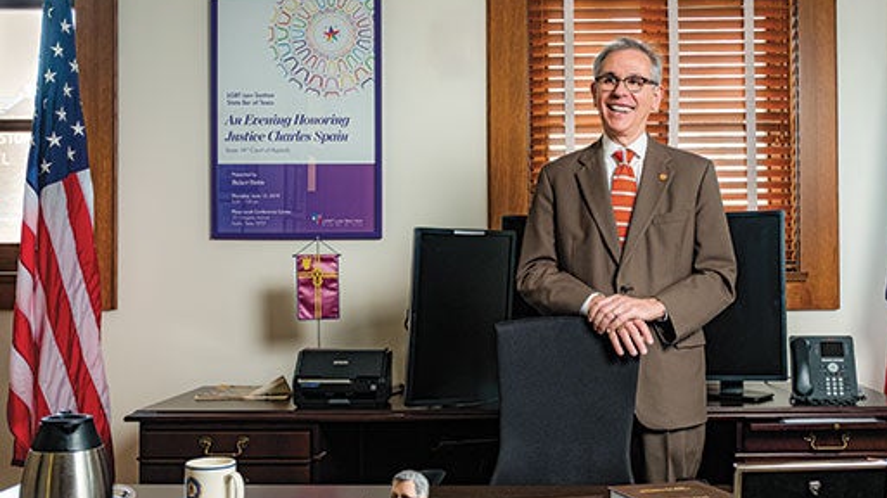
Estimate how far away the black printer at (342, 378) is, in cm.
296.3
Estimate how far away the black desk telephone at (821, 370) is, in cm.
301.2
